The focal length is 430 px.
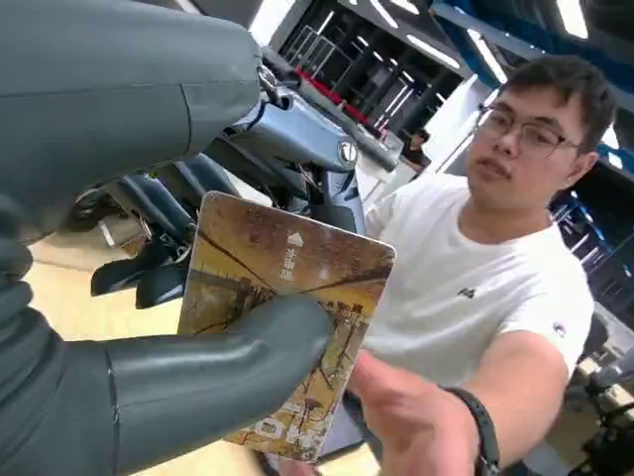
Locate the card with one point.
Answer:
[294, 256]

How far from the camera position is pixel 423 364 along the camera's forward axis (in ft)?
2.296

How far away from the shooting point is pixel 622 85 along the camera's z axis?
341.6cm

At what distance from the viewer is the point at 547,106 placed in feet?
1.797

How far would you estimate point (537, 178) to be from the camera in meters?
0.593

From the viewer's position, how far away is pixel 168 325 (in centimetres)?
44.5

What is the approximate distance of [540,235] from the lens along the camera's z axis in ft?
2.174

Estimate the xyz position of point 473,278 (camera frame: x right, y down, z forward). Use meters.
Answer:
(0.252, 0.065, 0.679)

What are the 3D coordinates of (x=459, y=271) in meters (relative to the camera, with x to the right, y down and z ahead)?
(0.235, 0.055, 0.697)

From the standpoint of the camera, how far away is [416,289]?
29.02 inches

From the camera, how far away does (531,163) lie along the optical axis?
582 millimetres
